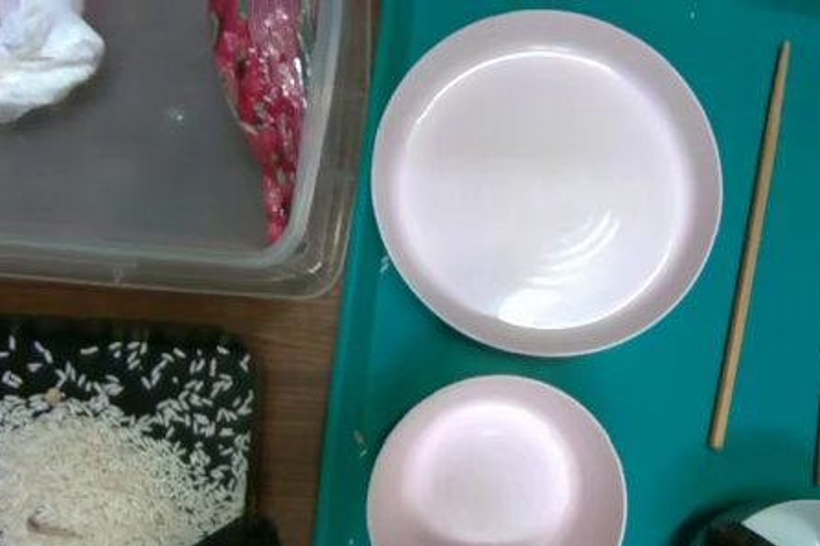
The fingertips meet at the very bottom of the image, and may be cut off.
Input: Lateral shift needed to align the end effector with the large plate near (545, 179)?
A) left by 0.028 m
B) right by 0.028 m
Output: B) right by 0.028 m
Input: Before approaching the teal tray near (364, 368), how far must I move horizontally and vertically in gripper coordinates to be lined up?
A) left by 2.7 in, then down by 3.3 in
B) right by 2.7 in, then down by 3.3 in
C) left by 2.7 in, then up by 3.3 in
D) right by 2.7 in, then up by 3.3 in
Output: A) left by 2.7 in, then down by 3.3 in
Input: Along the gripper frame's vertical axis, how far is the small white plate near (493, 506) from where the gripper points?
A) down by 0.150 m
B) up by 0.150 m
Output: A) down by 0.150 m
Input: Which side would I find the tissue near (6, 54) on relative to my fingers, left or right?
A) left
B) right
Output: A) left
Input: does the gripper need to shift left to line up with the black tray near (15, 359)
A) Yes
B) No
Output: A) Yes
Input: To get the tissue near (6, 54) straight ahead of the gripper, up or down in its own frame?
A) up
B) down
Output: A) up
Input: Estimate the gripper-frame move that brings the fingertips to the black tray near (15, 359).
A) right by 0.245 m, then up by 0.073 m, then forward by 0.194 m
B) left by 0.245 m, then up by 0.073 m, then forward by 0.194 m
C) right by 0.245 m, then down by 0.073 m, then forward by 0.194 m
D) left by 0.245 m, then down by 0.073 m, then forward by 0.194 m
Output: D) left by 0.245 m, then down by 0.073 m, then forward by 0.194 m
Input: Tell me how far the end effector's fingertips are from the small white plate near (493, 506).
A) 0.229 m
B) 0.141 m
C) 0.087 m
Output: A) 0.229 m
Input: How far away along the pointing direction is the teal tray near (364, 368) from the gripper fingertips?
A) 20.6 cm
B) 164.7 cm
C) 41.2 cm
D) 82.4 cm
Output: A) 20.6 cm
